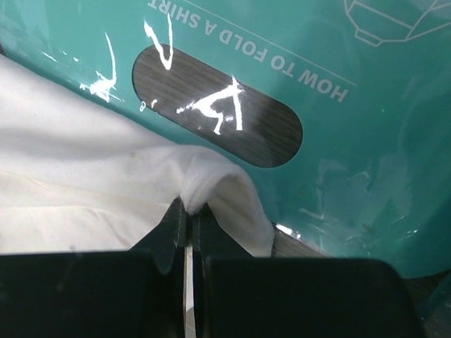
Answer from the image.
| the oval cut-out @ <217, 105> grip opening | 3.1 centimeters |
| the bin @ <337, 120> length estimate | not found |
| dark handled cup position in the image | not in this picture |
